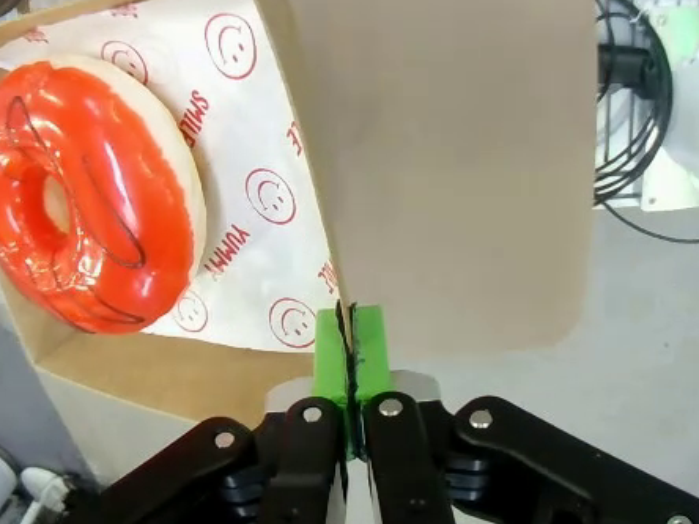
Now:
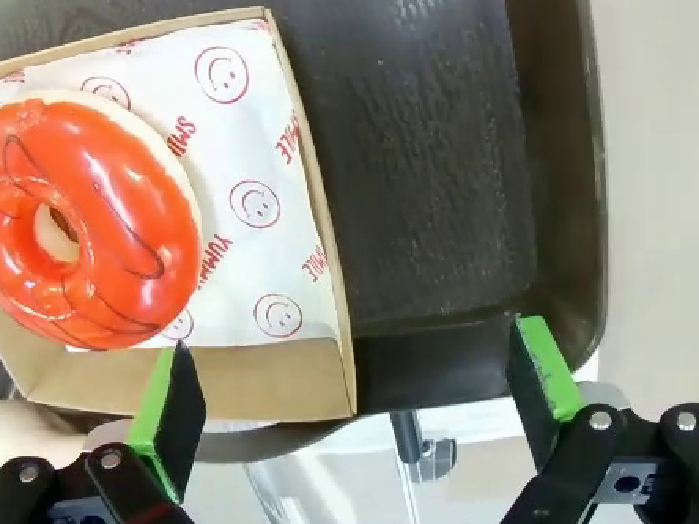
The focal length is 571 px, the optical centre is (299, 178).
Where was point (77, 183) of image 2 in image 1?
moved
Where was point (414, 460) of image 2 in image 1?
hidden
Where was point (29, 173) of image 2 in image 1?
moved
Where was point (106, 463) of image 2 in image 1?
on the gripper
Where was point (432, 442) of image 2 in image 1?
hidden
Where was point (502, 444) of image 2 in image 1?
hidden
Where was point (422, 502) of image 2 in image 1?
hidden
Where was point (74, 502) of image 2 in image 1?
on the gripper
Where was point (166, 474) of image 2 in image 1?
on the gripper
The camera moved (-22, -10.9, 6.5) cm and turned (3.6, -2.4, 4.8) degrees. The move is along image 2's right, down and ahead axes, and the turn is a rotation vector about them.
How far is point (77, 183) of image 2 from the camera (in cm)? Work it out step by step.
In image 1: it moved, so can't triangulate
Estimated depth ~ 15.3 cm
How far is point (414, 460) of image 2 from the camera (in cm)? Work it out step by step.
In image 1: hidden, so can't triangulate
Estimated depth ~ 43.5 cm
